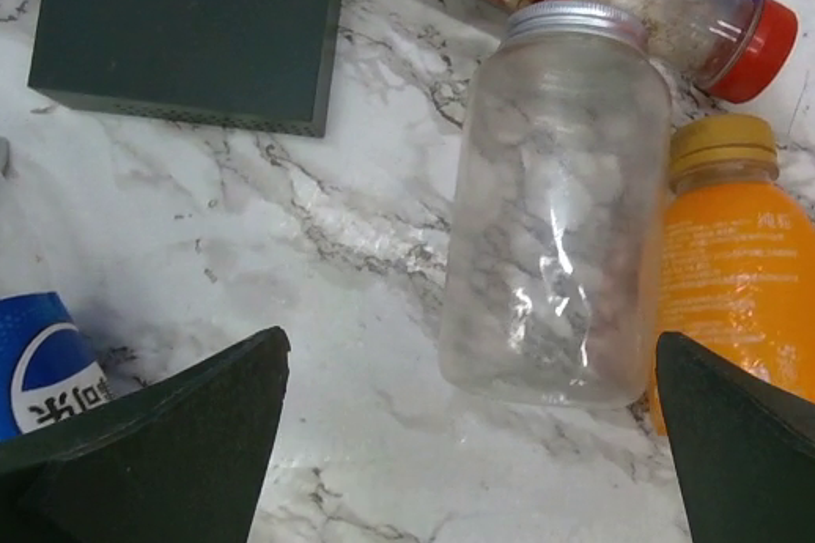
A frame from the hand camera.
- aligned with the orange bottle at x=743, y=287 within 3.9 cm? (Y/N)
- N
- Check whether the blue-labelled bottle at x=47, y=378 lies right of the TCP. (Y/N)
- N
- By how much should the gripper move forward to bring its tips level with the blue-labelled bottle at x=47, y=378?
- 1.3 cm
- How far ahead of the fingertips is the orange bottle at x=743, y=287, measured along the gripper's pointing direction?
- 4.2 cm
